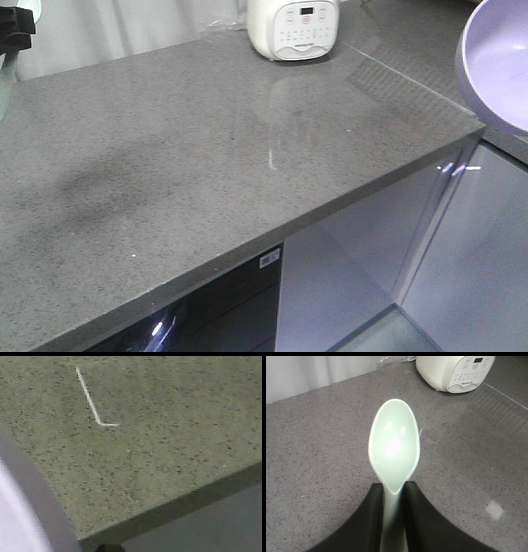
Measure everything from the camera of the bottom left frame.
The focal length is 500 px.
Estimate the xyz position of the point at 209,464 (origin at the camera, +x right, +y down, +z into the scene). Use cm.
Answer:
(7.2, 0.9, 47.4)

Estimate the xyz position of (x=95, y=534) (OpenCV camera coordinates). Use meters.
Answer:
(-0.032, 0.072, 0.450)

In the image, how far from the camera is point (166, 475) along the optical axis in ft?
1.552

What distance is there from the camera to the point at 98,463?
0.493 metres

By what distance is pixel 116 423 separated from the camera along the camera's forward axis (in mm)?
519

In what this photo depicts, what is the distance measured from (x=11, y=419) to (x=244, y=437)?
247mm

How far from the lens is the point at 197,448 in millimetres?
485

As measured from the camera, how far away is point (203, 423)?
50.1cm

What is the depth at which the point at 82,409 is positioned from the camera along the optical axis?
21.26 inches

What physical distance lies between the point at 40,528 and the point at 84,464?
0.407 meters

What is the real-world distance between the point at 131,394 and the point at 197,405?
7.2 cm

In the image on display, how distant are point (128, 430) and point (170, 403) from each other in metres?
0.053

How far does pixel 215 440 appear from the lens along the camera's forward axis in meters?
0.487

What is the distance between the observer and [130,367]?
0.566m

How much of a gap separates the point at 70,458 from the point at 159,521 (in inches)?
4.25

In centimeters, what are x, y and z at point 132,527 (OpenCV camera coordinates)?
(0.1, 6.8, 47.0)

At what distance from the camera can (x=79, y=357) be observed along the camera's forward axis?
1.941 ft

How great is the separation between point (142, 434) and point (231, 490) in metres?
0.101
